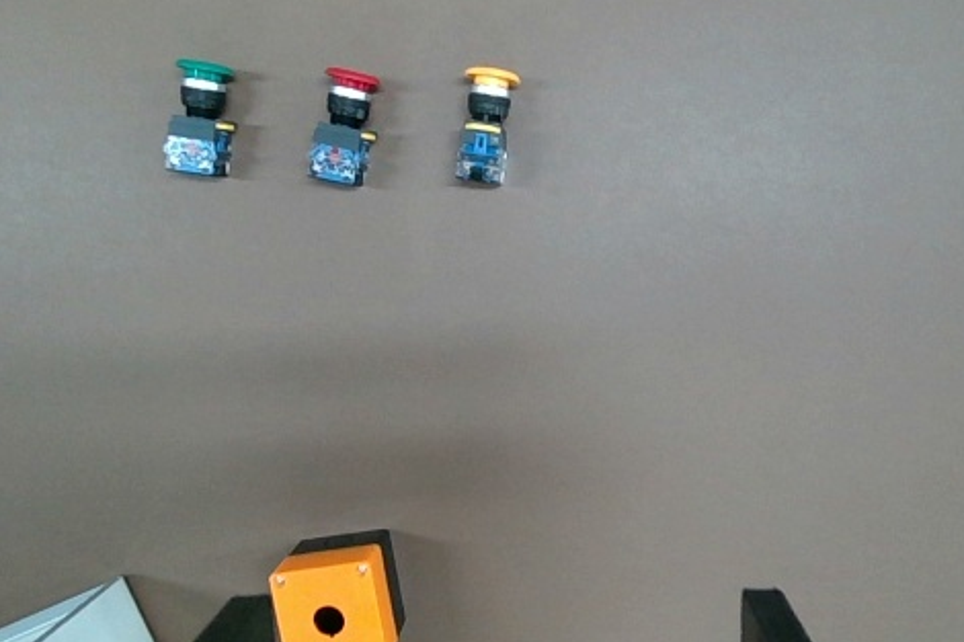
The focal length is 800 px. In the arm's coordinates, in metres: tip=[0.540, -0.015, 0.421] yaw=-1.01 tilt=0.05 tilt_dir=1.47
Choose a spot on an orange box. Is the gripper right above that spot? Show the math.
Orange box: at (339, 610)
Where the gripper would land: (561, 346)
Error right in the picture ≈ -0.156 m
Error up in the picture ≈ -0.176 m
Picture right, in the arm's axes = (cos(yaw), sin(yaw)) = (cos(-1.01), sin(-1.01)) = (0.532, -0.847)
Picture up, in the arm's axes = (-sin(yaw), cos(yaw)) = (0.847, 0.532)
Move = error right · picture right + error up · picture up = -0.156 · (0.532, -0.847) + (-0.176) · (0.847, 0.532) = (-0.232, 0.039) m
New position = tip + move = (0.540, -0.015) + (-0.232, 0.039) = (0.308, 0.024) m
Distance to move = √((-0.232)² + 0.039²) = 0.235 m
Lined up (within 0.02 m)? 0.235 ≥ 0.02, so no
